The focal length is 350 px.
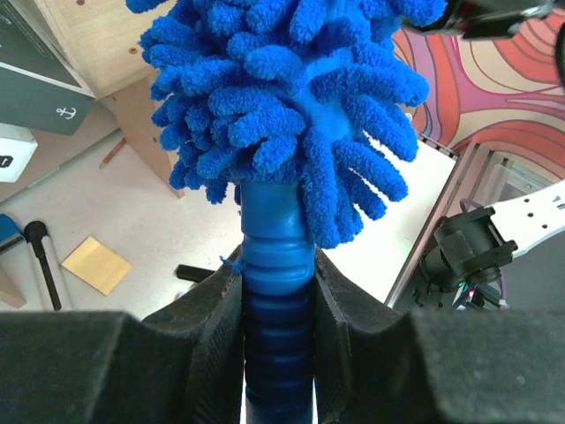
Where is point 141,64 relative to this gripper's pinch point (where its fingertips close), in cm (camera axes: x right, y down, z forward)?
(-13.4, -16.0, 18.2)

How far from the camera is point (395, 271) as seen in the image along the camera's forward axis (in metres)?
0.53

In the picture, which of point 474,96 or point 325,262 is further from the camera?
point 474,96

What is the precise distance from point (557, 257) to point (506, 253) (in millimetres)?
280

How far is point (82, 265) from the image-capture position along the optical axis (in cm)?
47.0

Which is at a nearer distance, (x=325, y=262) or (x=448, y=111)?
(x=325, y=262)

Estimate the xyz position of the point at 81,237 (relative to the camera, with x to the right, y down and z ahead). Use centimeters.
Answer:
(-29.0, 3.7, 49.7)

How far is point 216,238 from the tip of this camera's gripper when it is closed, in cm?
38.6

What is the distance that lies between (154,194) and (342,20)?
50.5 centimetres

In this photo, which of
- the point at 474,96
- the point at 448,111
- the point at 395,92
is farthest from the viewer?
the point at 448,111

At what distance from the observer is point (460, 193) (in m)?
0.62

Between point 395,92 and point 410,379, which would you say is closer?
point 410,379

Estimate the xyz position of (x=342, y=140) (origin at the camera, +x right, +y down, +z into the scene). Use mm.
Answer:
(18, -21, 102)

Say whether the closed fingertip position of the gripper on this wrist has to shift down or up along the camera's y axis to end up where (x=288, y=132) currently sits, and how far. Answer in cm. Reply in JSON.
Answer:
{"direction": "up", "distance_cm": 4.0}

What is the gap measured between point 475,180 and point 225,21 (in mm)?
660

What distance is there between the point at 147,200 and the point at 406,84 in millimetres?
509

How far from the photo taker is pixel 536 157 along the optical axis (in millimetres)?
641

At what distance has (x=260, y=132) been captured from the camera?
0.306 ft

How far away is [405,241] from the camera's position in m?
0.56

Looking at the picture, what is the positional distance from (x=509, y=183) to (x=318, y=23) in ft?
2.29

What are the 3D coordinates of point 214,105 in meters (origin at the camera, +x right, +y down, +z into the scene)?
(-0.019, -0.029, 0.096)

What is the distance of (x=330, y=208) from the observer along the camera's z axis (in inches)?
3.95

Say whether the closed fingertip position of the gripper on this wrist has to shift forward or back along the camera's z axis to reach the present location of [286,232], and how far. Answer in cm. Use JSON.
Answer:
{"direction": "back", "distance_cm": 4.1}

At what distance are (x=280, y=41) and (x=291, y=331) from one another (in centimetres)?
8.6

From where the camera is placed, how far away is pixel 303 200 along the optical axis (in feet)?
0.35

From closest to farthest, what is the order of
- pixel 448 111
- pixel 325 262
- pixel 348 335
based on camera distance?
pixel 348 335
pixel 325 262
pixel 448 111

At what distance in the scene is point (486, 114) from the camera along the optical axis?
634mm
